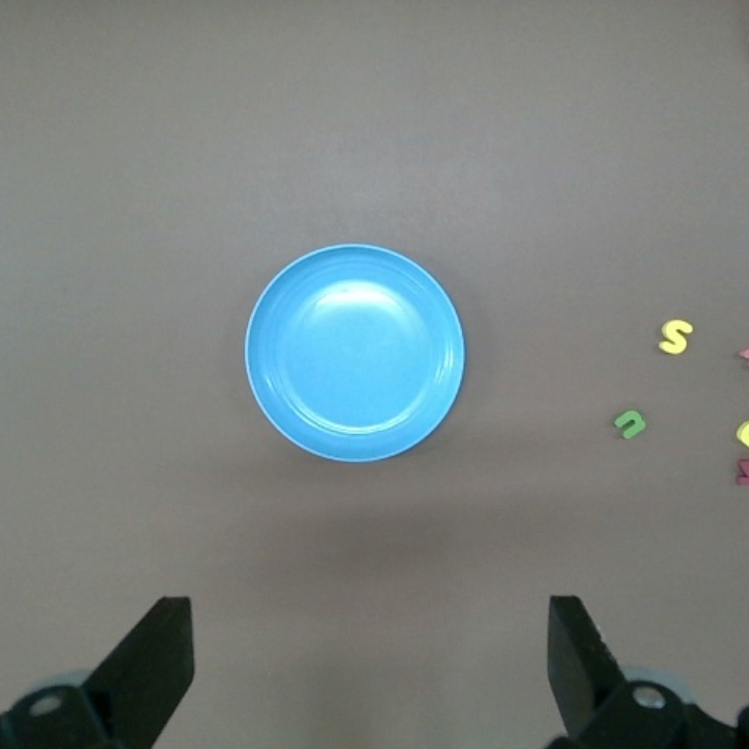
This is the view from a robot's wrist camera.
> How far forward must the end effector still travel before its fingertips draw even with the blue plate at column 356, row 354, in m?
About 0.405 metres.
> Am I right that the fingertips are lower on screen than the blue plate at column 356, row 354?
Yep.
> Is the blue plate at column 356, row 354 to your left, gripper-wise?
Yep.
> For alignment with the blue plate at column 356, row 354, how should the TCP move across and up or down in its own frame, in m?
Left: 0.041 metres; up: 0.051 metres.
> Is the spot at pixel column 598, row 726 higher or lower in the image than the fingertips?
Lower.
